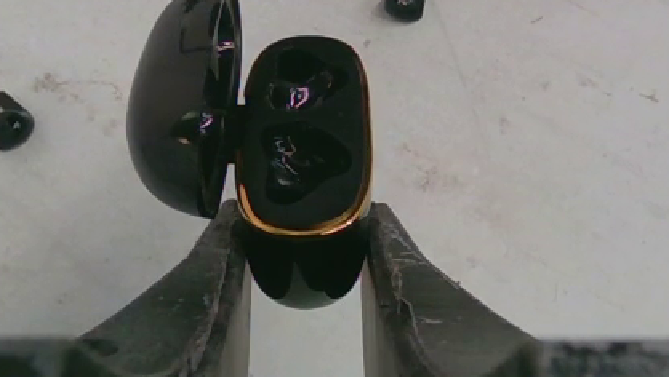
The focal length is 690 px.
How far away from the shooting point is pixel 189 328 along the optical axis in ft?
0.27

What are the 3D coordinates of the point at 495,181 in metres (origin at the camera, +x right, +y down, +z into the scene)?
(0.061, -0.003, 0.262)

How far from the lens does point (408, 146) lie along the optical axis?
10.70 inches

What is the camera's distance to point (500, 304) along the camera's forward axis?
9.45 inches

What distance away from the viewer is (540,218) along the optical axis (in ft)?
0.83

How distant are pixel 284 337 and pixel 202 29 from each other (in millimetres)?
144

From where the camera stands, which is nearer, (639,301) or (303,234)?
(303,234)

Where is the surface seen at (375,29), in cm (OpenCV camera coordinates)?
(1.8, -7.1, 30.1)

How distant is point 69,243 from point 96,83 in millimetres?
75

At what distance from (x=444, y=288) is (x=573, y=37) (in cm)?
22.7

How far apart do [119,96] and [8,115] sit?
44 millimetres

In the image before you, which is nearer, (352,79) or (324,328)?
(352,79)

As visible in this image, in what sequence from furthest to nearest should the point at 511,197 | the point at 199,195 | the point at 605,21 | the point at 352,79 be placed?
the point at 605,21 → the point at 511,197 → the point at 352,79 → the point at 199,195

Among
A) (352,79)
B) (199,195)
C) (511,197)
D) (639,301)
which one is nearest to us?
(199,195)

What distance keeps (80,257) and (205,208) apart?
167 millimetres

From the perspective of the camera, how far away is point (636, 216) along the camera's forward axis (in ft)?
0.83

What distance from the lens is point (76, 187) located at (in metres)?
0.27

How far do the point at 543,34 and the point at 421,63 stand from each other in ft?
0.18

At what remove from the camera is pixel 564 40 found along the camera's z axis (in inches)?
11.55

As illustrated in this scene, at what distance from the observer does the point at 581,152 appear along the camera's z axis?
0.875 ft

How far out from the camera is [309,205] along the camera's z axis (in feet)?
0.36

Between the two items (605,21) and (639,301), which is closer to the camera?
(639,301)

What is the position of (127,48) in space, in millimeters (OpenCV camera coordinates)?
(-92, -62, 302)
